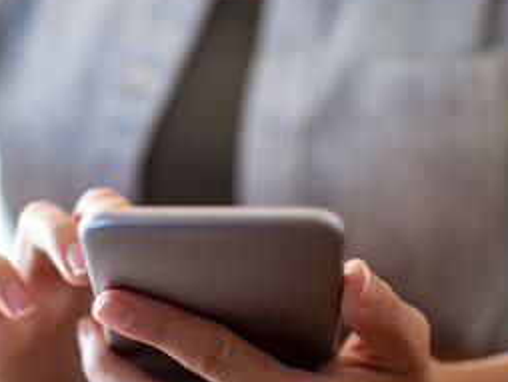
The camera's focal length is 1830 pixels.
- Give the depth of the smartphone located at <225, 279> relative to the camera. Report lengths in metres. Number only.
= 0.551
